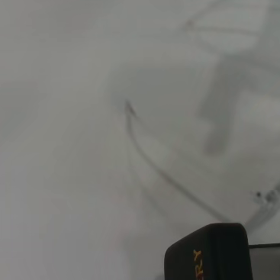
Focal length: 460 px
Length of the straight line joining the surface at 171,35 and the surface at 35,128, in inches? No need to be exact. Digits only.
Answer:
5
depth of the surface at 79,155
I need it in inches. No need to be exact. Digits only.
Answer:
14
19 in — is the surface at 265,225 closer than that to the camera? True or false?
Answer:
true
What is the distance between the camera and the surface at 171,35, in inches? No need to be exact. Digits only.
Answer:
14
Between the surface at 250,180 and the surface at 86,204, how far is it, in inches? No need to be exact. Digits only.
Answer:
5
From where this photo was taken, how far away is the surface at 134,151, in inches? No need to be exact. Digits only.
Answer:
13
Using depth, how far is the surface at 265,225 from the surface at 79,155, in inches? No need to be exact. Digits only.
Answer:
6
